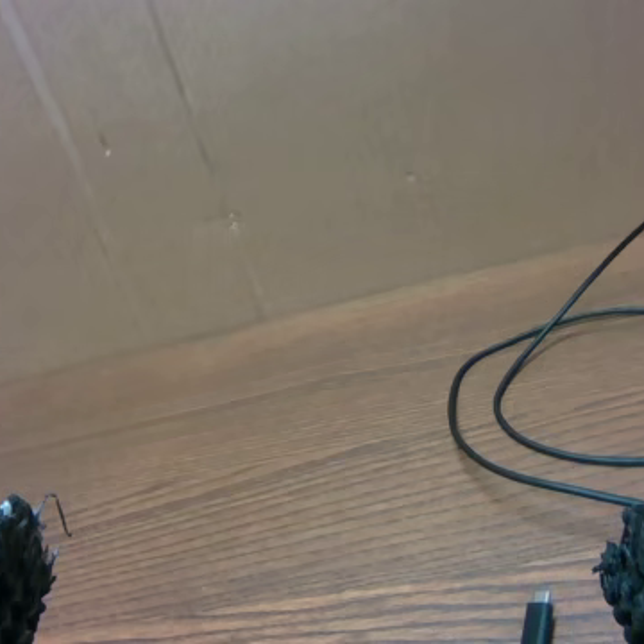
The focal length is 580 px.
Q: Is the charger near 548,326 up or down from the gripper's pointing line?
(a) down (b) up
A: a
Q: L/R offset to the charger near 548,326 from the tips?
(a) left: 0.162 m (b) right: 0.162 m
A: b
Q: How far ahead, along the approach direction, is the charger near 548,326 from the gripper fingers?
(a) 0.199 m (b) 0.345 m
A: b
